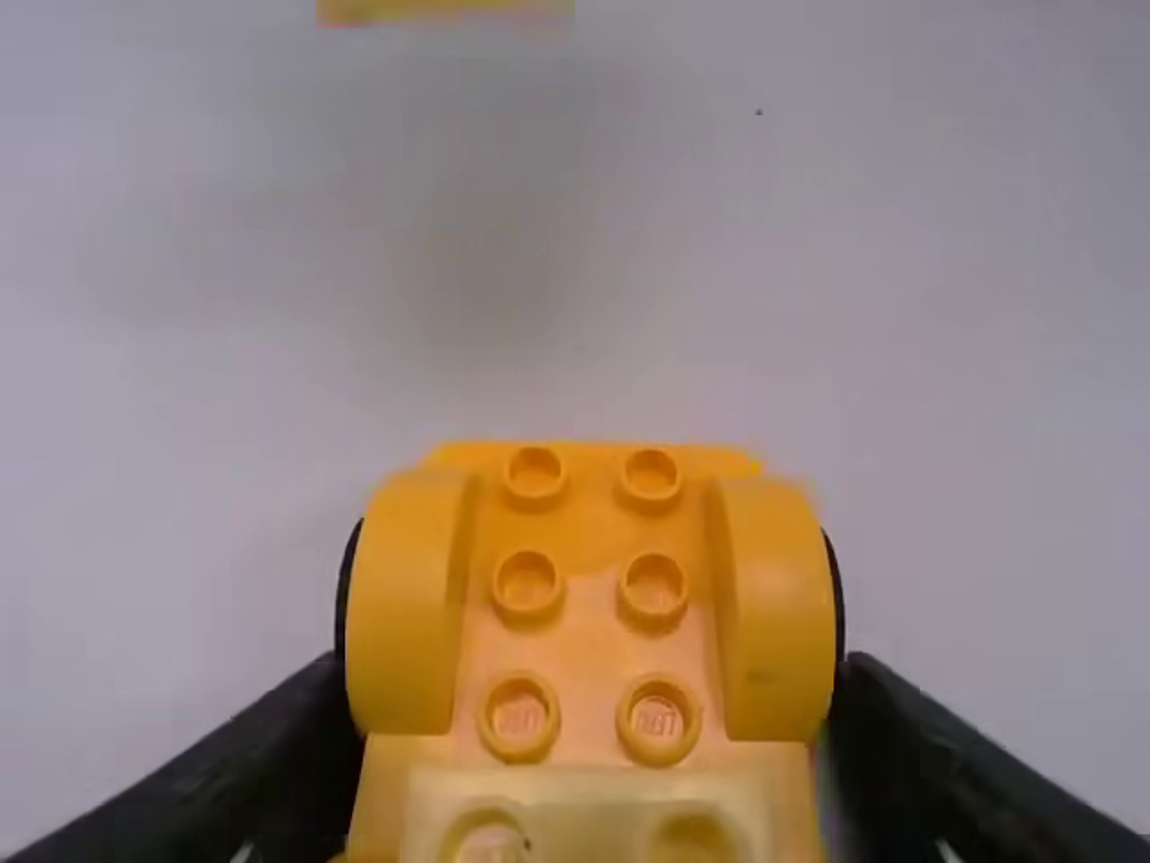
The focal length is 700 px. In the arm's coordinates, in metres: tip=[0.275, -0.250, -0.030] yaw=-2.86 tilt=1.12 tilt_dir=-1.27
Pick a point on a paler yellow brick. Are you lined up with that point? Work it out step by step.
Paler yellow brick: pixel (586, 811)
Where the gripper would land if it went straight down: (594, 692)
Gap right in the picture ≈ -0.001 m
Gap up in the picture ≈ -0.017 m
Picture right, in the arm's axes = (cos(yaw), sin(yaw)) = (cos(-2.86), sin(-2.86)) = (-0.961, -0.278)
Picture up, in the arm's axes = (-sin(yaw), cos(yaw)) = (0.278, -0.961)
Move = gap right × picture right + gap up × picture up = -0.001 × (-0.961, -0.278) + (-0.017) × (0.278, -0.961) = (-0.004, 0.017) m
New position = tip + move = (0.275, -0.250) + (-0.004, 0.017) = (0.271, -0.233) m
Length of the move = √((-0.004)² + 0.017²) = 0.017 m
Lined up (within 0.02 m)? 0.017 < 0.02, so yes
